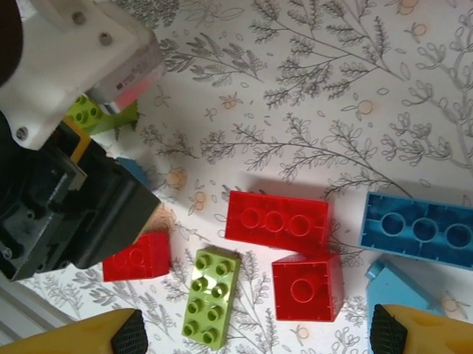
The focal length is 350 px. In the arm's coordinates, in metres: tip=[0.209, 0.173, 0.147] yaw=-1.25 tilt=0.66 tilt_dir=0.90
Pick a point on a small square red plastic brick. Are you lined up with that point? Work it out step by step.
Small square red plastic brick: pixel (305, 285)
Where the gripper would land if lowered straight down: (326, 274)
Offset right in the picture ≈ -0.012 m
Offset up in the picture ≈ -0.007 m
Picture right, in the arm's axes = (cos(yaw), sin(yaw)) = (cos(-1.25), sin(-1.25)) = (0.315, -0.949)
Picture up, in the arm's axes = (-sin(yaw), cos(yaw)) = (0.949, 0.315)
Move = offset right · picture right + offset up · picture up = -0.012 · (0.315, -0.949) + (-0.007) · (0.949, 0.315) = (-0.010, 0.009) m
New position = tip + move = (0.209, 0.173) + (-0.010, 0.009) = (0.199, 0.182) m
Distance to move = √((-0.010)² + 0.009²) = 0.013 m
Lined up (within 0.02 m)? 0.013 < 0.02, so yes
